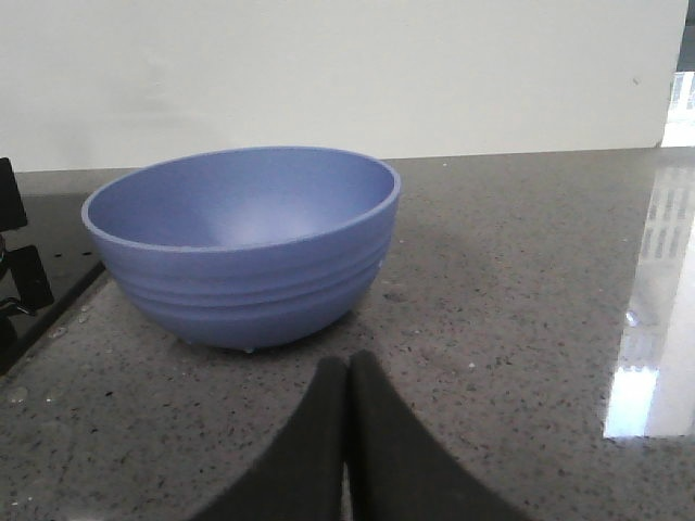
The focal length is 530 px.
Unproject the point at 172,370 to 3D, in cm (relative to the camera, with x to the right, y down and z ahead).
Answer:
(-8.3, 5.6, 24.8)

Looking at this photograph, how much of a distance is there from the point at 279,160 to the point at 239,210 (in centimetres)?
3.9

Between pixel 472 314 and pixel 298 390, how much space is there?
104mm

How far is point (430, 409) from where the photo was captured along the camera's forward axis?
0.22 meters

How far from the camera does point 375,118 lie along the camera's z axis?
561 millimetres

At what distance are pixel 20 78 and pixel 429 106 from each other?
0.42 metres

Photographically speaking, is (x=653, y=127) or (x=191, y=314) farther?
(x=653, y=127)

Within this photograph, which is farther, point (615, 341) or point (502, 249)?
point (502, 249)

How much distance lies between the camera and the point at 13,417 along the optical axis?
0.736 ft

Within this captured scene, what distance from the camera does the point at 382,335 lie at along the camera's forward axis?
26.6 centimetres

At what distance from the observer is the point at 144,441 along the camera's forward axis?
0.21 meters

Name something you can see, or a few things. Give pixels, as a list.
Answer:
- bowl [241, 244]

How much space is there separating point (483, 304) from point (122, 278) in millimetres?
181

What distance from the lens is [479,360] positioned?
9.64 inches

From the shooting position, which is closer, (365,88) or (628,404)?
(628,404)

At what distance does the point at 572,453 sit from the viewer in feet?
0.64

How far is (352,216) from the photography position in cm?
30.0

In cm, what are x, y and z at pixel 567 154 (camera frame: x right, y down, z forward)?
(21.7, -9.5, 53.7)
